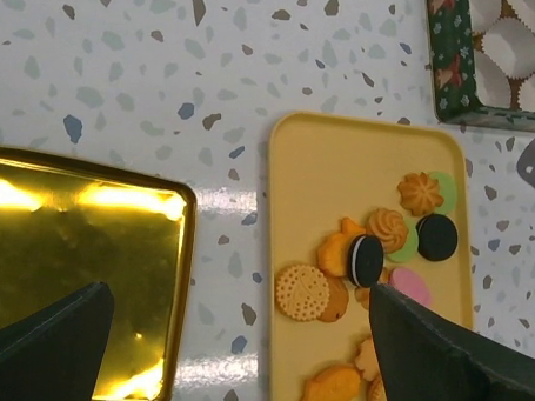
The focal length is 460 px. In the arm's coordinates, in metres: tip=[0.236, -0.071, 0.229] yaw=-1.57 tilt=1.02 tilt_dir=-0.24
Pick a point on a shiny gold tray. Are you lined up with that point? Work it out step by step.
Shiny gold tray: at (22, 227)
Spot straight below the gripper: (145, 281)
Offset right in the picture ≈ -0.086 m
Offset up in the picture ≈ 0.037 m
Picture right, in the arm's axes = (cos(yaw), sin(yaw)) = (cos(-1.57), sin(-1.57)) = (0.001, -1.000)
Picture up, in the arm's axes = (-sin(yaw), cos(yaw)) = (1.000, 0.001)
Move = offset right × picture right + offset up × picture up = -0.086 × (0.001, -1.000) + 0.037 × (1.000, 0.001) = (0.037, 0.086) m
Goal = tip + move = (0.236, -0.071) + (0.037, 0.086) = (0.273, 0.015) m
Length of the move = √(0.037² + 0.086²) = 0.094 m
Lined up (within 0.02 m)? 0.094 ≥ 0.02, so no
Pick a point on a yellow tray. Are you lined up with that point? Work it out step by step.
Yellow tray: at (335, 168)
Spot straight below the gripper: (145, 281)
Offset right in the picture ≈ 0.167 m
Offset up in the picture ≈ 0.102 m
Picture right, in the arm's axes = (cos(yaw), sin(yaw)) = (cos(-1.57), sin(-1.57)) = (0.001, -1.000)
Picture up, in the arm's axes = (-sin(yaw), cos(yaw)) = (1.000, 0.001)
Move = offset right × picture right + offset up × picture up = 0.167 × (0.001, -1.000) + 0.102 × (1.000, 0.001) = (0.102, -0.167) m
Goal = tip + move = (0.236, -0.071) + (0.102, -0.167) = (0.338, -0.238) m
Length of the move = √(0.102² + (-0.167)²) = 0.196 m
Lined up (within 0.02 m)? 0.196 ≥ 0.02, so no
